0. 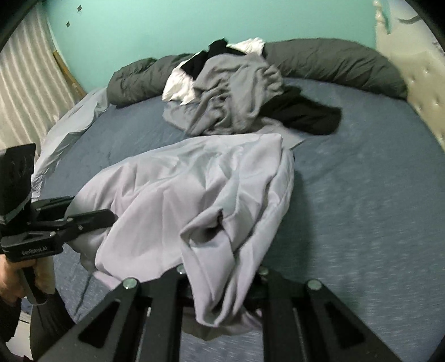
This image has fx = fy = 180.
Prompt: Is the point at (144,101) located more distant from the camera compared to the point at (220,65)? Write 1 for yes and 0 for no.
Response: 1

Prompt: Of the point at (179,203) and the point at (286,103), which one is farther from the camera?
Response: The point at (286,103)

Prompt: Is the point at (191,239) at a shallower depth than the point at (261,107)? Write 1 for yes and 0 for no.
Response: 1

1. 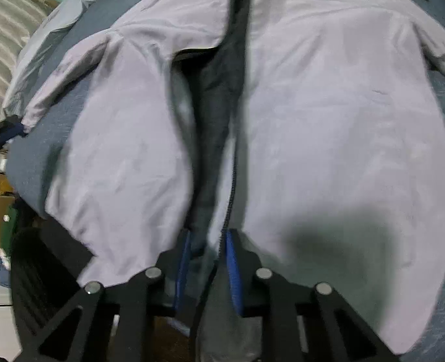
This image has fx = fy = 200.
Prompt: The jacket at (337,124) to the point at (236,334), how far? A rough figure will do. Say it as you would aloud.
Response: Seventeen centimetres

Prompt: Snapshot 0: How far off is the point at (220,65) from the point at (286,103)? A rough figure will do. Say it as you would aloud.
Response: Thirty-three centimetres

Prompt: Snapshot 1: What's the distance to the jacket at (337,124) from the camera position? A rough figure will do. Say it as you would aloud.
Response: Twelve centimetres

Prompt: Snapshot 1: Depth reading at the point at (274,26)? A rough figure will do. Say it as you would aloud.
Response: Seventeen centimetres

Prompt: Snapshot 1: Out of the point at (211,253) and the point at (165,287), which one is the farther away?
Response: The point at (211,253)

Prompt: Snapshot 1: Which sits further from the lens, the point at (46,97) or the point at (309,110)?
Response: The point at (46,97)

